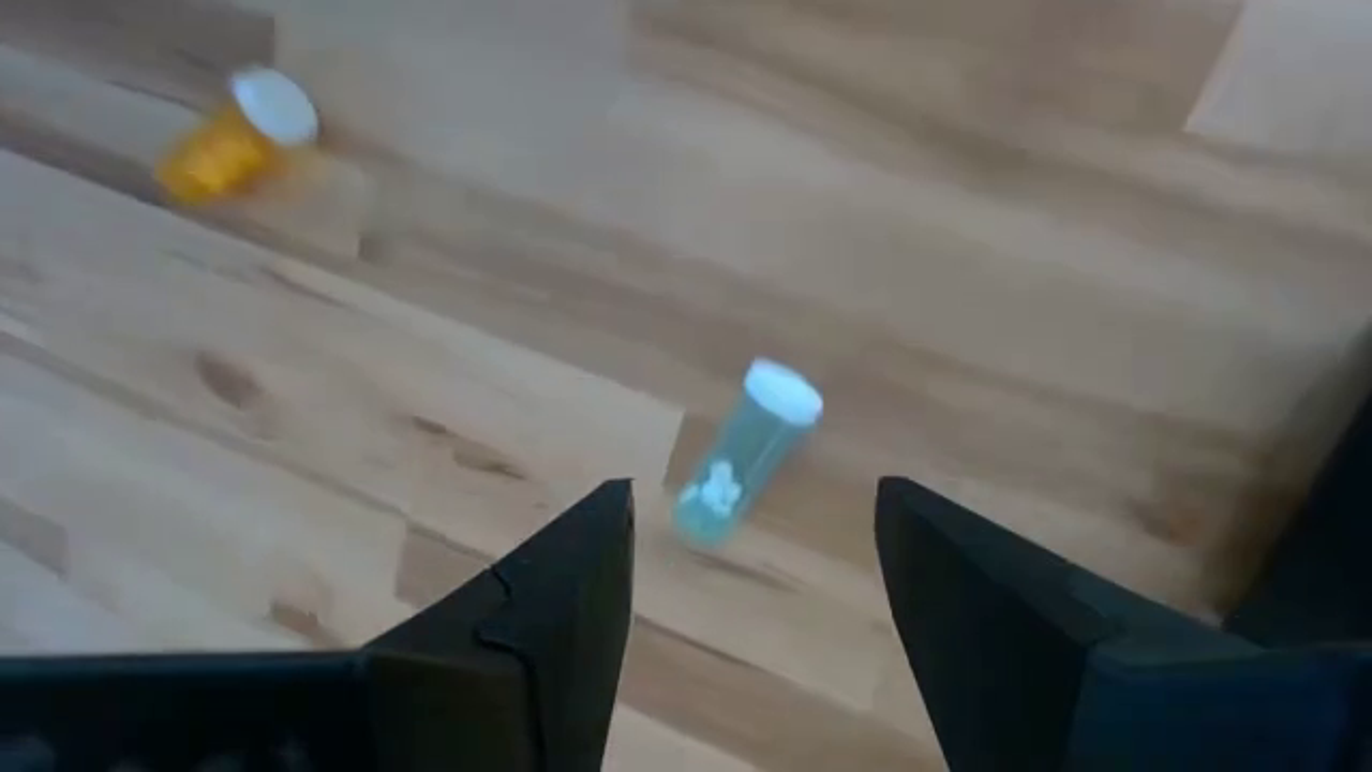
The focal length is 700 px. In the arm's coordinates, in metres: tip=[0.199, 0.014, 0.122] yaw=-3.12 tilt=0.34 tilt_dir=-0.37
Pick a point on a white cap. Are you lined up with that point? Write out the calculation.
White cap: at (779, 387)
Where the gripper would land: (857, 350)
Offset right in the image: about -0.026 m
Offset up in the image: about -0.013 m
Image right, in the arm's axes = (cos(yaw), sin(yaw)) = (cos(-3.12), sin(-3.12)) = (-1.000, -0.022)
Image up, in the arm's axes = (-sin(yaw), cos(yaw)) = (0.022, -1.000)
Move = offset right * image right + offset up * image up = -0.026 * (-1.000, -0.022) + (-0.013) * (0.022, -1.000) = (0.026, 0.014) m
New position = tip + move = (0.199, 0.014) + (0.026, 0.014) = (0.225, 0.028) m
Distance to move = sqrt(0.026^2 + 0.014^2) = 0.030 m
Lined up (within 0.02 m)? 0.030 >= 0.02, so no
